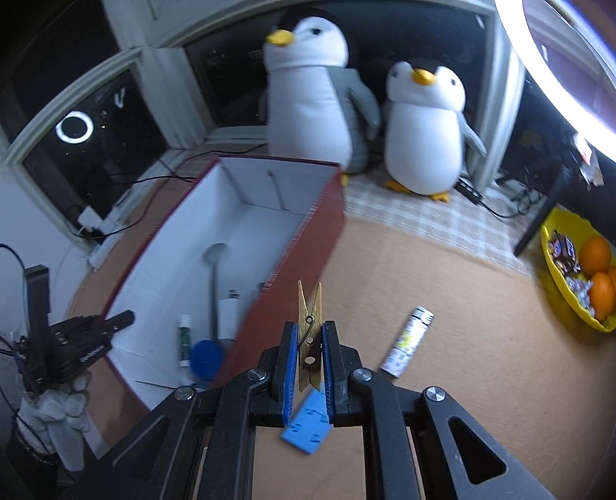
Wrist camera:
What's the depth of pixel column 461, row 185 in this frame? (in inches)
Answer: 13 inches.
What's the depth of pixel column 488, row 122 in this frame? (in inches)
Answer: 9 inches.
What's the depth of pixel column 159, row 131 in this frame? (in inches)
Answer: 20 inches.
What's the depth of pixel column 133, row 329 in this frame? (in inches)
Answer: 10 inches.
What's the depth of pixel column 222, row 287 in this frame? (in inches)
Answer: 12 inches.
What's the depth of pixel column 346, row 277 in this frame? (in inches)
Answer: 11 inches.
